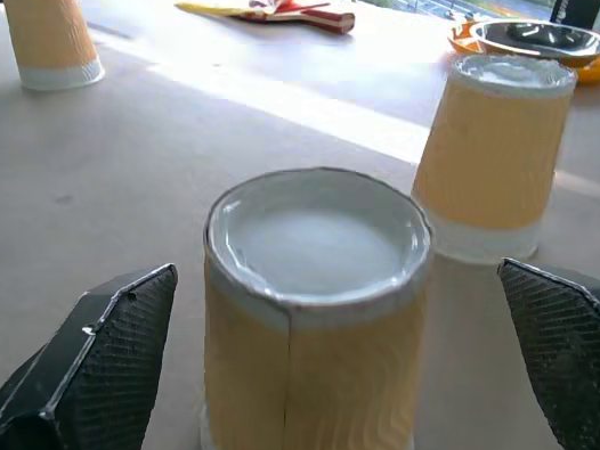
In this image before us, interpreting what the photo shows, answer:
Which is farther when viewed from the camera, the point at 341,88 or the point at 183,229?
the point at 341,88

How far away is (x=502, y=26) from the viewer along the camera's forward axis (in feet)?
1.676

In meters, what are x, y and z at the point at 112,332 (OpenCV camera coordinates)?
(-0.030, 0.017, 0.071)

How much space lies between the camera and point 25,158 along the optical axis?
0.989 ft

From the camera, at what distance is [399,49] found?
20.27 inches

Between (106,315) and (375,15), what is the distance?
68.2 centimetres

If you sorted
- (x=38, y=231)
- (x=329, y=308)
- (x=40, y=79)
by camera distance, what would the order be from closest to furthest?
(x=329, y=308)
(x=38, y=231)
(x=40, y=79)

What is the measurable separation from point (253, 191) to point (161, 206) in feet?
0.527

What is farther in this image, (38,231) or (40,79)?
(40,79)

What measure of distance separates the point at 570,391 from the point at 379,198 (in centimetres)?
5.3

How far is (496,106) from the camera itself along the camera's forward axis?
0.196m

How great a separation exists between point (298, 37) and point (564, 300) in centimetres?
52.5

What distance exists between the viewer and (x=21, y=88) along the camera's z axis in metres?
0.403

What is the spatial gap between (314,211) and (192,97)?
0.313m

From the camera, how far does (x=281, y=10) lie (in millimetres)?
606

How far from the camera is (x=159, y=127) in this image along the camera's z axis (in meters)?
0.342

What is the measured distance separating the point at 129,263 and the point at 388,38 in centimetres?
46.2

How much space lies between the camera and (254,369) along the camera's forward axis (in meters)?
0.099

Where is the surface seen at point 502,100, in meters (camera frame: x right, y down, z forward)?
(0.088, -0.054, 0.194)

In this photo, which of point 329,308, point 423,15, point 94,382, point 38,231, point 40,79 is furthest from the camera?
point 423,15

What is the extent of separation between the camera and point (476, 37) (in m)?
0.475

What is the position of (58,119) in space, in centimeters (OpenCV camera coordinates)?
(-19.2, -8.5, 35.3)
